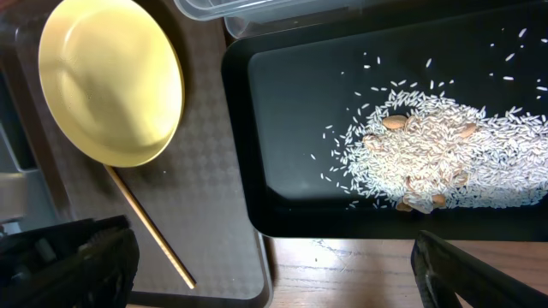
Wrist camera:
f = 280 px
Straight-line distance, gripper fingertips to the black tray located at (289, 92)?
That's about 0.198 meters.
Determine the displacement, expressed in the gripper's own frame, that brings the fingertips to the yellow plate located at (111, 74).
Go 0.183 meters to the left, 0.023 meters up and 0.248 meters forward.
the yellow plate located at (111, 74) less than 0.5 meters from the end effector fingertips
Yes.
